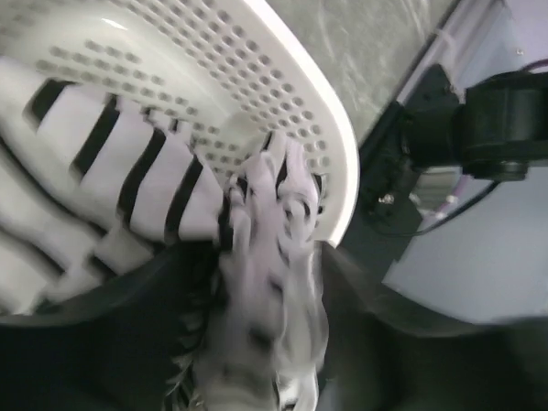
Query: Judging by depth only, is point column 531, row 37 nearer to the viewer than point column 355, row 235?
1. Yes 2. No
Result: 2
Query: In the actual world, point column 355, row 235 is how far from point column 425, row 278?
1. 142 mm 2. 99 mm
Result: 1
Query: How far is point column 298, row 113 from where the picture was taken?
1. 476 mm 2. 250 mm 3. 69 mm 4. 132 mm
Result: 2
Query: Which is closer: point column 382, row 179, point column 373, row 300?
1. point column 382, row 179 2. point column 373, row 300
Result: 2
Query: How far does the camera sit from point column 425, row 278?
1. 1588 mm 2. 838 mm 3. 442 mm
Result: 3
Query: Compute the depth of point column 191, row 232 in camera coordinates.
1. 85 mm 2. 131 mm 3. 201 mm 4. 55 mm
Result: 2
